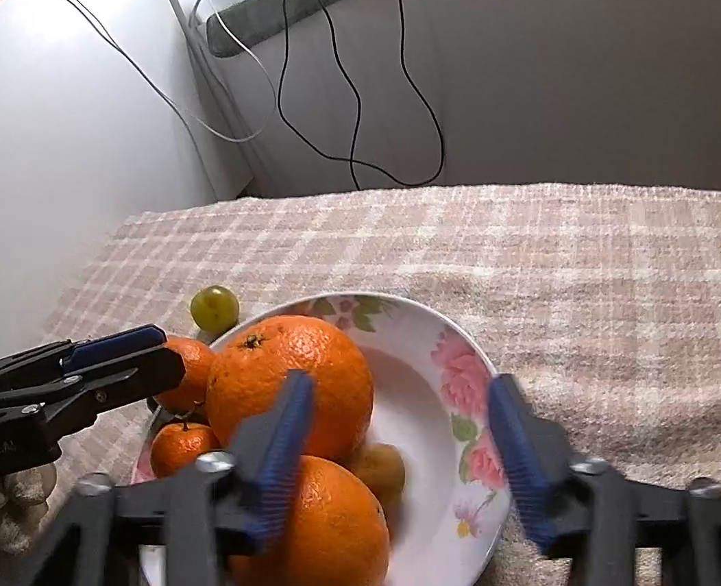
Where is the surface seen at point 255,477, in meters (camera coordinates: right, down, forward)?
(-0.021, 0.036, 0.076)

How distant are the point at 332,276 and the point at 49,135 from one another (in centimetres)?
46.5

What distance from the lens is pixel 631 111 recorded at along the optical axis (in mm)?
428

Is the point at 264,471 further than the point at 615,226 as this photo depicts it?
No

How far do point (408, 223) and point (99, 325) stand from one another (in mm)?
307

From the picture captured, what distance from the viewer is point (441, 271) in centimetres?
25.4

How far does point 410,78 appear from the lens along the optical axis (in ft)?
1.705

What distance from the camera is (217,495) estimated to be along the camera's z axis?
0.072 m

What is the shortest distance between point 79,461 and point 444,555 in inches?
10.28

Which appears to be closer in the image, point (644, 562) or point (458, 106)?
point (644, 562)

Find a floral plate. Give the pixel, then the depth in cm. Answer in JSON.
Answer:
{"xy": [462, 362], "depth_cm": 16.9}

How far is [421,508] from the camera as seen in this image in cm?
14.8

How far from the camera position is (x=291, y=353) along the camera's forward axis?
16.0cm

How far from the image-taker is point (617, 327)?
0.599ft

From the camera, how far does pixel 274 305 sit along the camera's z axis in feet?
0.940

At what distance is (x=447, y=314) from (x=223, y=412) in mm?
130

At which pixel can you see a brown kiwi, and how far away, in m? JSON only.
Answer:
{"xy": [377, 469], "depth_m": 0.153}

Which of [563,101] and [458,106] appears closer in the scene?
[563,101]

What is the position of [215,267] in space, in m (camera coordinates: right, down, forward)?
(-0.125, -0.021, 0.348)
